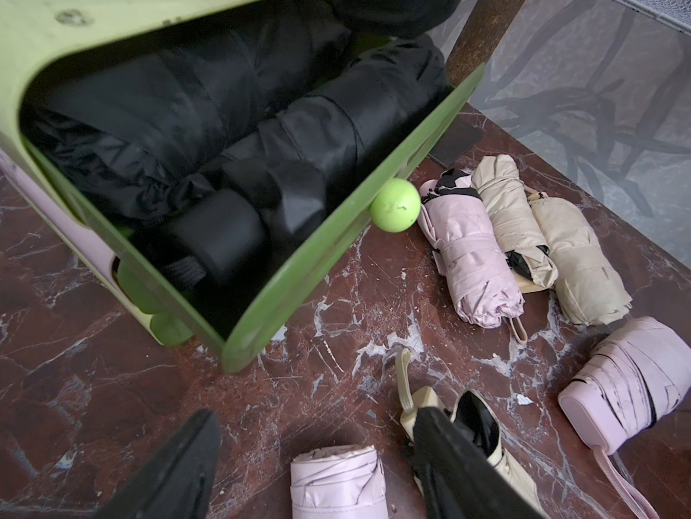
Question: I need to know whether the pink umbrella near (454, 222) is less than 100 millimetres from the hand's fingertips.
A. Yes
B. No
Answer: B.

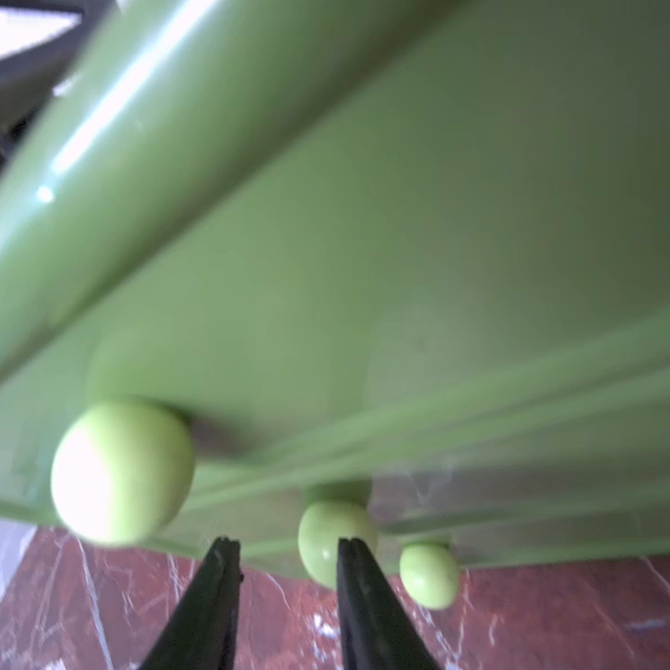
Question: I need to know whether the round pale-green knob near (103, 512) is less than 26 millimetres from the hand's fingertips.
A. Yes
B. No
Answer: B.

